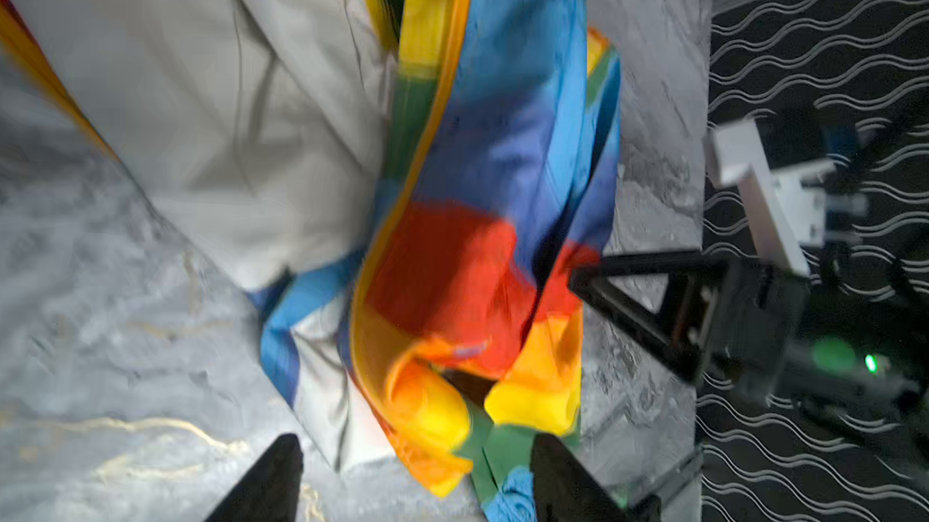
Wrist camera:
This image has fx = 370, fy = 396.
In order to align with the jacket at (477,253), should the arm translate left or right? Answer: right
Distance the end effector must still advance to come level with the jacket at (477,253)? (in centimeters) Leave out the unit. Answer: 7.6
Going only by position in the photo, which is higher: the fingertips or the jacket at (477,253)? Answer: the jacket at (477,253)
